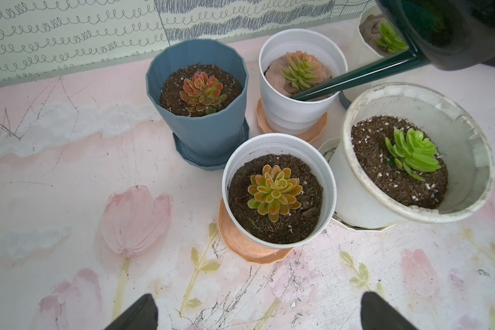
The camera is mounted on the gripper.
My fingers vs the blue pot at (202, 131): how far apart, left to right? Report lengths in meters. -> left 0.074m
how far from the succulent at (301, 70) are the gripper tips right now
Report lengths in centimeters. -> 30.0cm
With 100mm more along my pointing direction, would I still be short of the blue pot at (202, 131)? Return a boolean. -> true
